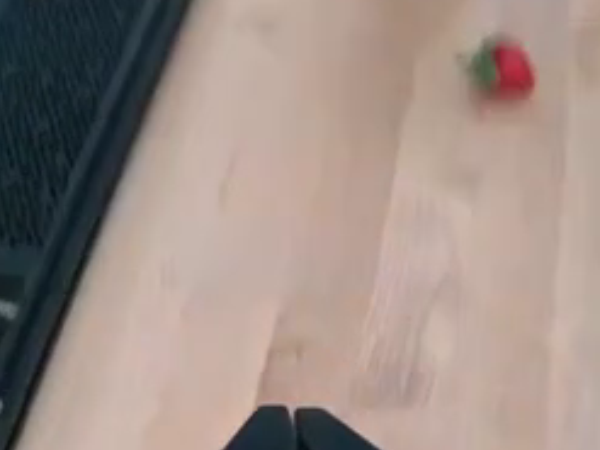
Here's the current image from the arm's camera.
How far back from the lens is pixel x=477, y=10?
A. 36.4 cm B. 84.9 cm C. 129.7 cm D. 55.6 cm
D
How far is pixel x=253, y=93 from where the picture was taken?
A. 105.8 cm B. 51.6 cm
B
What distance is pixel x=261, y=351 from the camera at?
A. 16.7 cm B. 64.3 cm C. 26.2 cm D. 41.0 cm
D
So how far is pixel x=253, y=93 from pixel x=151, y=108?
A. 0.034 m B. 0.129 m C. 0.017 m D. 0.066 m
D
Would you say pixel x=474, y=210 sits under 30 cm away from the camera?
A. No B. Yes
A
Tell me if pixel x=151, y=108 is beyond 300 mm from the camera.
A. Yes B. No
A
